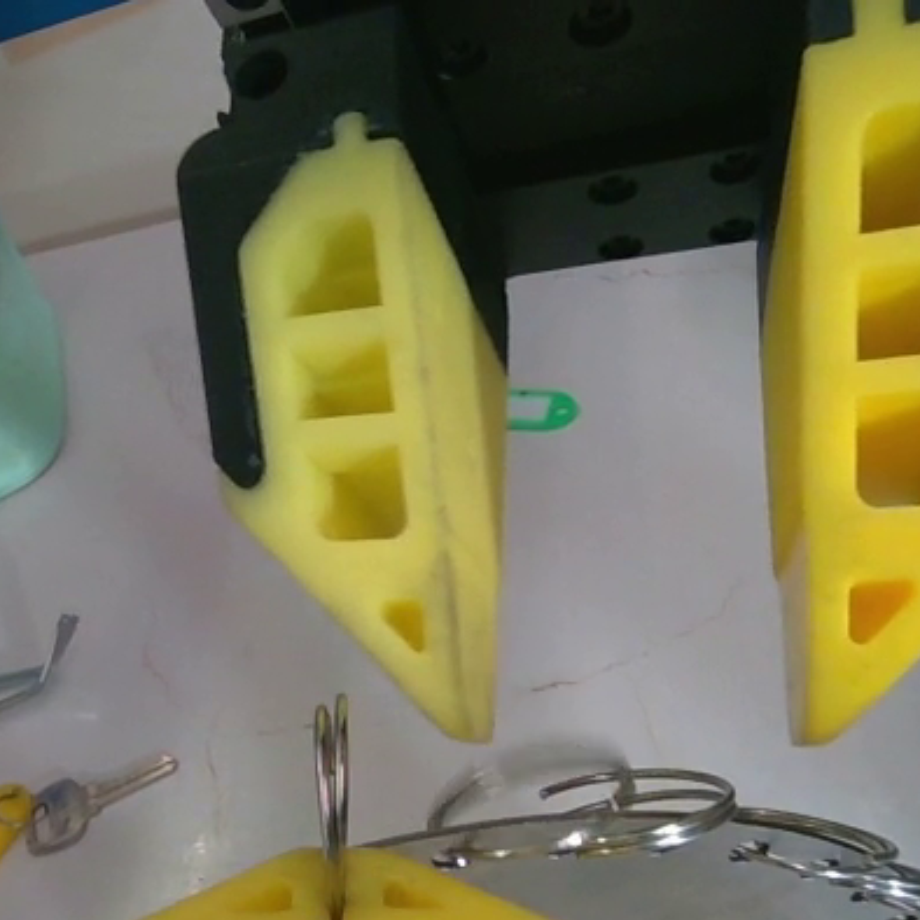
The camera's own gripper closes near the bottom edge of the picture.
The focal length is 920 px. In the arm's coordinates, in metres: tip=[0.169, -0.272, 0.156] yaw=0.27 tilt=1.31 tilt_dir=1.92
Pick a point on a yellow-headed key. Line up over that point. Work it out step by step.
Yellow-headed key: at (61, 811)
Where the gripper would land: below the picture
Error right in the picture ≈ -0.136 m
Error up in the picture ≈ 0.123 m
Picture right, in the arm's axes = (cos(yaw), sin(yaw)) = (cos(0.27), sin(0.27)) = (0.964, 0.267)
Picture up, in the arm's axes = (-sin(yaw), cos(yaw)) = (-0.267, 0.964)
Move = error right × picture right + error up × picture up = -0.136 × (0.964, 0.267) + 0.123 × (-0.267, 0.964) = (-0.164, 0.082) m
New position = tip + move = (0.169, -0.272) + (-0.164, 0.082) = (0.005, -0.190) m
Distance to move = √((-0.164)² + 0.082²) = 0.183 m
Lined up before the move (within 0.02 m)? 0.183 ≥ 0.02, so no
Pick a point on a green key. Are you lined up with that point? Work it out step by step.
Green key: at (535, 412)
Where the gripper would land: below the picture
Error right in the picture ≈ 0.045 m
Error up in the picture ≈ 0.276 m
Picture right, in the arm's axes = (cos(yaw), sin(yaw)) = (cos(0.27), sin(0.27)) = (0.964, 0.267)
Picture up, in the arm's axes = (-sin(yaw), cos(yaw)) = (-0.267, 0.964)
Move = error right × picture right + error up × picture up = 0.045 × (0.964, 0.267) + 0.276 × (-0.267, 0.964) = (-0.030, 0.278) m
New position = tip + move = (0.169, -0.272) + (-0.030, 0.278) = (0.139, 0.006) m
Distance to move = √((-0.030)² + 0.278²) = 0.280 m
Lined up (within 0.02 m)? 0.280 ≥ 0.02, so no
